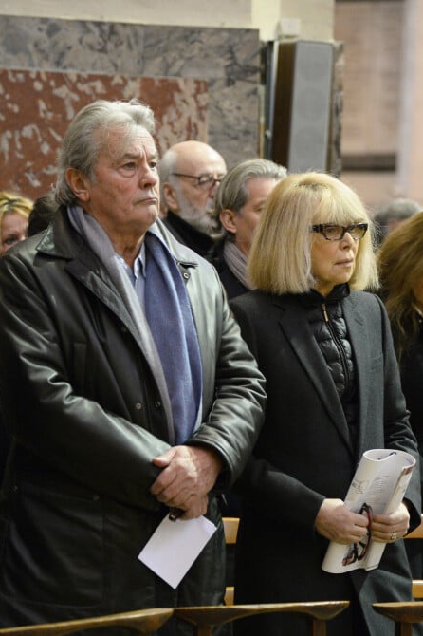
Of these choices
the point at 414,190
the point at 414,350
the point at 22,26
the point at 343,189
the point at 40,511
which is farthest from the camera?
the point at 414,190

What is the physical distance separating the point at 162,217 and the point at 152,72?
597 mm

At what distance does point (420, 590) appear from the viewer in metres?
5.77

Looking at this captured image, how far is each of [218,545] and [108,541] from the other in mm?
365

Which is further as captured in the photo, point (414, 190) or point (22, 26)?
point (414, 190)

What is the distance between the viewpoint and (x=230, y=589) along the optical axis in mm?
5617

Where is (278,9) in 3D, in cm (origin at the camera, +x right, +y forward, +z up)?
(28, 908, 127)

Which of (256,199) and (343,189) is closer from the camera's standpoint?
(343,189)

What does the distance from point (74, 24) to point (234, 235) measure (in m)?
1.60

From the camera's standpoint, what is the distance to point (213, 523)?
4644 mm

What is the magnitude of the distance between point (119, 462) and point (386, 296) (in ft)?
8.37

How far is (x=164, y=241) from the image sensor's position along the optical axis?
4.89 meters

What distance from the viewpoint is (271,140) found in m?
8.95

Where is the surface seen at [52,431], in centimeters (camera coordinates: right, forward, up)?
(-32, 437, -22)

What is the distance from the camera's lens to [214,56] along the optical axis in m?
8.39

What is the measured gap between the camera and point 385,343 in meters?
5.48

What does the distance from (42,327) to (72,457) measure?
29cm

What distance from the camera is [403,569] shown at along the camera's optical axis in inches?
208

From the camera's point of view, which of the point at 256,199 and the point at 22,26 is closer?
the point at 256,199

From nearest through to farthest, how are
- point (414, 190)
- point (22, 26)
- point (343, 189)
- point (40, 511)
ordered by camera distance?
point (40, 511) < point (343, 189) < point (22, 26) < point (414, 190)

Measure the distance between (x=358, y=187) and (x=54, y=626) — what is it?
15931mm

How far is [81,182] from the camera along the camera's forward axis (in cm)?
480

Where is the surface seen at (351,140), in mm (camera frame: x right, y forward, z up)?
(1241, 19533, 1570)
